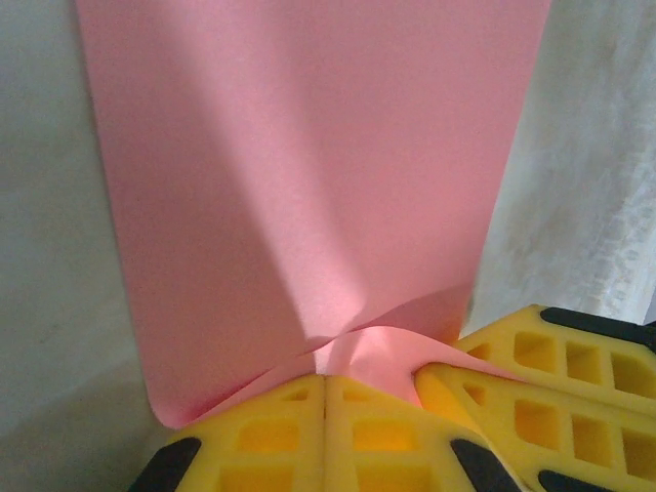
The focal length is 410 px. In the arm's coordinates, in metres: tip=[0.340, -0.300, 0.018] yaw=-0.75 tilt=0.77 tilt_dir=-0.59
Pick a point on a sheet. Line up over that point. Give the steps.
Sheet: at (308, 174)
Going straight down, the gripper lands at: (319, 393)
Gap right in the picture: about -0.004 m
Gap up in the picture: about 0.051 m
Picture right, in the arm's axes = (cos(yaw), sin(yaw)) = (cos(-0.75), sin(-0.75)) = (0.732, -0.682)
Picture up, in the arm's axes = (-sin(yaw), cos(yaw)) = (0.682, 0.732)
Move = gap right * picture right + gap up * picture up = -0.004 * (0.732, -0.682) + 0.051 * (0.682, 0.732) = (0.032, 0.040) m
Goal = tip + move = (0.340, -0.300) + (0.032, 0.040) = (0.372, -0.260) m
Distance to move = sqrt(0.032^2 + 0.040^2) = 0.051 m
Lined up already (within 0.02 m)? 0.051 >= 0.02, so no
